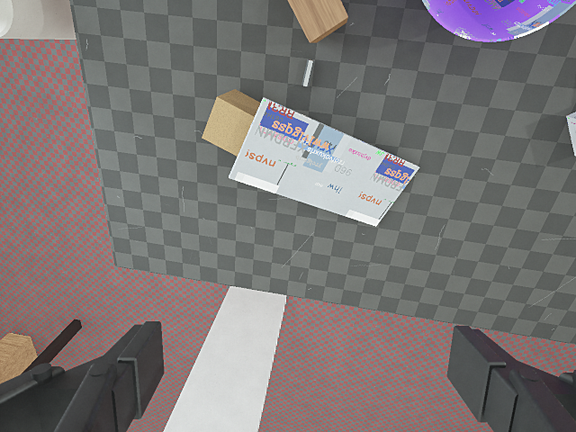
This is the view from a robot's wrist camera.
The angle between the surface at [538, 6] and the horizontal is 66°.
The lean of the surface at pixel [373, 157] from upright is 69°.
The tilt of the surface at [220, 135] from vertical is 90°.
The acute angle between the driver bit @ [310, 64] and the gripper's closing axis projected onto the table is 79°.
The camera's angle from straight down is 28°.
